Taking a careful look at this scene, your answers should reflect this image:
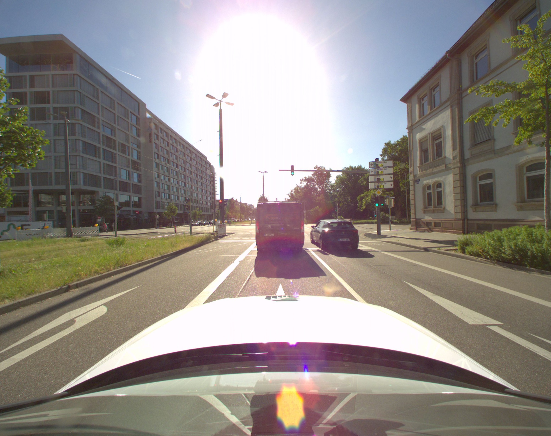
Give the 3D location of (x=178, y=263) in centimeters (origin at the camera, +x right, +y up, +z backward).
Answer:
(-344, -156, -703)

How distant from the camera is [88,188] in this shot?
4113cm

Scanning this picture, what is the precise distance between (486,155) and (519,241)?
901 centimetres

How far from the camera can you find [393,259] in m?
7.22

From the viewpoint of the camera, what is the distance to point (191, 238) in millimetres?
12802

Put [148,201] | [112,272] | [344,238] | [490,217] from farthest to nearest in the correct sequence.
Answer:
[148,201] → [490,217] → [344,238] → [112,272]

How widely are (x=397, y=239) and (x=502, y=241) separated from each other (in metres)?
6.47

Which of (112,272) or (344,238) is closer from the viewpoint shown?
(112,272)

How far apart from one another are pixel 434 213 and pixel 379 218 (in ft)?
67.5

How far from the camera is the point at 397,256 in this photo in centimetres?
765

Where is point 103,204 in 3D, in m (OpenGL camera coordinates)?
(-34.23, 2.43, -40.20)

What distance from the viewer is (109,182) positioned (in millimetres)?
46472

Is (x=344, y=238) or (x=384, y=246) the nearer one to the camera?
(x=344, y=238)

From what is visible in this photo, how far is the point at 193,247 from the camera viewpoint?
10661mm

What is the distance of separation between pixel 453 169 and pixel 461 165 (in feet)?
1.70

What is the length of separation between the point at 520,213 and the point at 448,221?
4.35 m

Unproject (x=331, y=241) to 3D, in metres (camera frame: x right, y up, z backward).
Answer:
(2.30, -1.07, -9.16)

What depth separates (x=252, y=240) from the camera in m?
14.4

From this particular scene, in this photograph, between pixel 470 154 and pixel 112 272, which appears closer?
pixel 112 272

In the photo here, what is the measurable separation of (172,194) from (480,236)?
76.6m

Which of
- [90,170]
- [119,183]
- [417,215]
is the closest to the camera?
[417,215]

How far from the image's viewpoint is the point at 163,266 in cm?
663

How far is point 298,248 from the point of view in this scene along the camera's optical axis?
900 cm
